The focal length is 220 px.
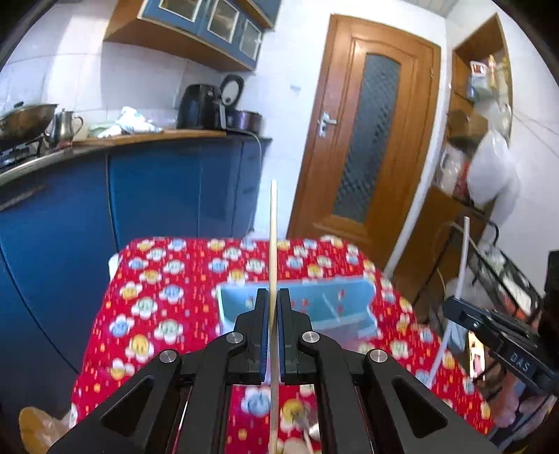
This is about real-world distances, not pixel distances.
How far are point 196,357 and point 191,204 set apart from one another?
92.6 centimetres

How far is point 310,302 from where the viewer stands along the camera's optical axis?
0.837ft

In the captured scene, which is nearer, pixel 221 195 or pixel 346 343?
pixel 346 343

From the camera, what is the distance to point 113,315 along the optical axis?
0.24 m

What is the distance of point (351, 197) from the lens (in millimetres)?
1468

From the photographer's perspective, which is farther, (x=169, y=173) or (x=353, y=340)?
(x=169, y=173)

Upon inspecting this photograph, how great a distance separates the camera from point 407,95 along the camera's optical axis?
102.4 centimetres

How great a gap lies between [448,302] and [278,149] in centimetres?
154.3

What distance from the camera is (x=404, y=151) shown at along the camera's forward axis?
120.7 cm

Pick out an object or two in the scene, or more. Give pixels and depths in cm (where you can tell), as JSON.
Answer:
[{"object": "wooden door", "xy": [363, 147], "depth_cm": 129.4}, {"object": "red smiley-flower tablecloth", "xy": [157, 300], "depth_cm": 29.0}, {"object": "wooden chopstick", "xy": [273, 238]}, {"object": "light blue utensil box", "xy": [314, 307], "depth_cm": 26.1}]

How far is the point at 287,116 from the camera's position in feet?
4.52

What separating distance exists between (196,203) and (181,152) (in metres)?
0.28

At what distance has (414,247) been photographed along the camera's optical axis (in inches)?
48.77

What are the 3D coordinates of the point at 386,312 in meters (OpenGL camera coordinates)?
(0.213, -0.138, -0.355)

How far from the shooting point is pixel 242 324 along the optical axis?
0.301 ft

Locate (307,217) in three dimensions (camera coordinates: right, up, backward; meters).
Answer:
(0.248, 0.168, -1.615)

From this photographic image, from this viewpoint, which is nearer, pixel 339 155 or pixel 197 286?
pixel 197 286

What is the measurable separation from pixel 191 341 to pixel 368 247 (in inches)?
61.65
